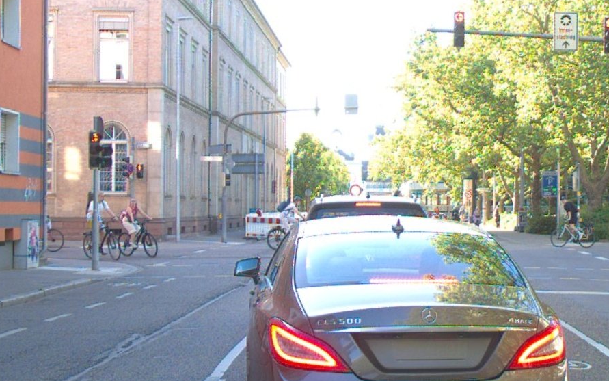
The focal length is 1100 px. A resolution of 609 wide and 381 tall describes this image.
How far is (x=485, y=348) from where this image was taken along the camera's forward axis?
5.52m

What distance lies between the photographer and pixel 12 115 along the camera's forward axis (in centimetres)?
2616

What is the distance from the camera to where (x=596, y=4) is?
4423 centimetres

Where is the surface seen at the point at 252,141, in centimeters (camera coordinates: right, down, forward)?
(-331, -299, 7201)

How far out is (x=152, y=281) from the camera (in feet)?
77.3

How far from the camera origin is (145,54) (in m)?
45.0

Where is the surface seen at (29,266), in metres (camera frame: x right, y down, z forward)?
(-6.37, 1.68, 26.37)

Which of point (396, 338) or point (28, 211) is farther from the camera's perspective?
point (28, 211)

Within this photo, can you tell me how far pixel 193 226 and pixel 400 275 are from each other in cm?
4602

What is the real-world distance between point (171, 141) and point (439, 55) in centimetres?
2932

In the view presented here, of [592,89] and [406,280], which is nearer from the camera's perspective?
[406,280]

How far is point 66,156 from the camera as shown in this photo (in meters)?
45.2

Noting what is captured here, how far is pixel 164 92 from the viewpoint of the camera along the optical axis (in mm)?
45186

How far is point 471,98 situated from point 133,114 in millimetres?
27299

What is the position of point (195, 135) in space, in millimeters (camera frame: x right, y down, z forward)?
(-5101, -2476, 52587)

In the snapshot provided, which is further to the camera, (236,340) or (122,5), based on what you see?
(122,5)

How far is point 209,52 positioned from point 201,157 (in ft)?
18.6

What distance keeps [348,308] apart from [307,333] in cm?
28

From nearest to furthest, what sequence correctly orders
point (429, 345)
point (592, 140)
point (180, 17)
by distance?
point (429, 345) < point (180, 17) < point (592, 140)

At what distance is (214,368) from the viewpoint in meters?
10.7

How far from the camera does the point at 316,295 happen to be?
565cm

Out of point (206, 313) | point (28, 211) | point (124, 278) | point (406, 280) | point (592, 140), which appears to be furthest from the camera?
point (592, 140)

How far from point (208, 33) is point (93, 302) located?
128 ft
